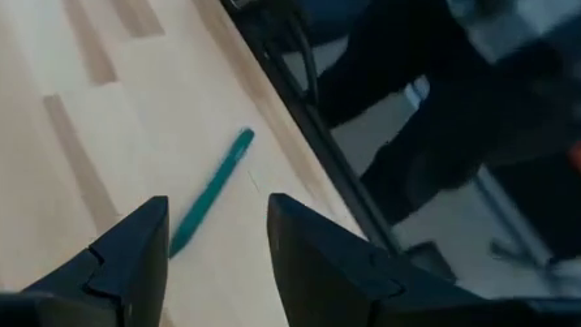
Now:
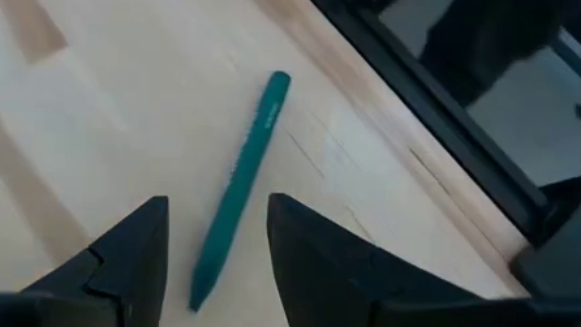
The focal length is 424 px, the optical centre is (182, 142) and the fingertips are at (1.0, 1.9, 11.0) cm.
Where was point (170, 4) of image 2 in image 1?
[186, 71]
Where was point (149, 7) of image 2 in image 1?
[173, 70]
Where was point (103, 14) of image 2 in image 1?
[143, 67]
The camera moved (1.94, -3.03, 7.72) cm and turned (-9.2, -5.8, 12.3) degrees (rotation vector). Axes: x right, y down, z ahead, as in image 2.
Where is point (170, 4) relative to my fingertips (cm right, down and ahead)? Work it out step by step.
Match in image 1: (186, 71)
Lens distortion: small
Corrected for the turn = (186, 71) rotated by (9.2, 5.8, -12.3) degrees = (206, -5)
Disparity in x = 206 − 170 = 36 px
Pixels from centre = 206 − 182 = 24 px
Depth = (focal length × move right − pixels from centre × move ahead) / disparity = (424 × 1.94 − 24 × 7.72) / 36 = (822.56 − 185.28) / 36 = 637.28 / 36 = 17.7 cm
Right of the camera = (x − centre x) × depth / focal length = (170 − 182) × 17.7 / 424 = -0.5 cm
Down from the camera = (y − centre y) × depth / focal length = (4 − 142) × 17.7 / 424 = -5.8 cm
Offset = (right, down, depth) − fingertips = (-0.5, -5.8, 17.7) − (1.0, 1.9, 11.0) = (-1.5, -7.7, 6.7) cm
Between the fingers? no
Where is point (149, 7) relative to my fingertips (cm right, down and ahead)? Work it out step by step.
Match in image 1: (173, 70)
Lens distortion: small
Corrected for the turn = (173, 70) rotated by (9.2, 5.8, -12.3) degrees = (193, -3)
Disparity in x = 193 − 149 = 44 px
Pixels from centre = 193 − 182 = 11 px
Depth = (focal length × move right − pixels from centre × move ahead) / disparity = (424 × 1.94 − 11 × 7.72) / 44 = (822.56 − 84.92) / 44 = 737.64 / 44 = 16.8 cm
Right of the camera = (x − centre x) × depth / focal length = (149 − 182) × 16.8 / 424 = -1.3 cm
Down from the camera = (y − centre y) × depth / focal length = (7 − 142) × 16.8 / 424 = -5.3 cm
Offset = (right, down, depth) − fingertips = (-1.3, -5.3, 16.8) − (1.0, 1.9, 11.0) = (-2.3, -7.2, 5.8) cm
Between the fingers? no
